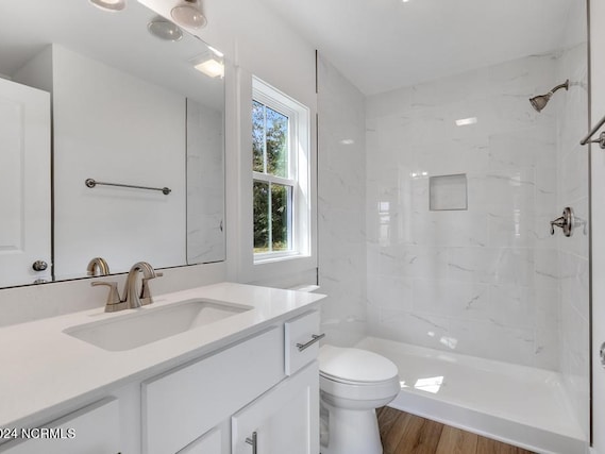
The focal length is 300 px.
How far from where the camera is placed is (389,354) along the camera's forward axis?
8.55 ft

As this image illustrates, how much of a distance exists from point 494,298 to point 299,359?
6.53 ft

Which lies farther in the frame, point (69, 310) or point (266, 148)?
point (266, 148)

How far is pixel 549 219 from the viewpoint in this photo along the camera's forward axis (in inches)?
82.3

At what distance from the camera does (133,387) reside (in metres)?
0.58

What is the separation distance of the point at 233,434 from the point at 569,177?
214 centimetres

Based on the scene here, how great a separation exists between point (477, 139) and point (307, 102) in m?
1.41

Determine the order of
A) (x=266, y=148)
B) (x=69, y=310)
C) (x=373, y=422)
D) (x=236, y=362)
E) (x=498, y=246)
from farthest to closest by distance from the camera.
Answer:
(x=498, y=246), (x=266, y=148), (x=373, y=422), (x=69, y=310), (x=236, y=362)

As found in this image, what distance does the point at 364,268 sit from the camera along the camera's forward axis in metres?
2.81

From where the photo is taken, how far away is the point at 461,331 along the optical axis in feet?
7.89

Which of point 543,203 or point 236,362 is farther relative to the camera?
point 543,203

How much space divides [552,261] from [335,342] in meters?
1.68

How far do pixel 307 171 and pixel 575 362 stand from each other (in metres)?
1.93

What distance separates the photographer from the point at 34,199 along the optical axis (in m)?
0.91

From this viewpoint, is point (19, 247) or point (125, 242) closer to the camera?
point (19, 247)

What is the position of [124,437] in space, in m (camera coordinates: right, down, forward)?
(-0.32, 0.38, 0.56)

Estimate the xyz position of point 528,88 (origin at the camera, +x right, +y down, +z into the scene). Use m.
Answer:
(1.69, -1.03, 2.17)

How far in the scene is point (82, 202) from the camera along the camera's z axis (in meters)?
1.02

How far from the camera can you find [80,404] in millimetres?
499

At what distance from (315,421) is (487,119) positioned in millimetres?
2436

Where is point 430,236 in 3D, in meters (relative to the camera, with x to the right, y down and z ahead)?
(1.11, 0.08, 2.55)

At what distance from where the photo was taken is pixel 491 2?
1.64 metres

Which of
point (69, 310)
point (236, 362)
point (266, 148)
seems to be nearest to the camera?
point (236, 362)
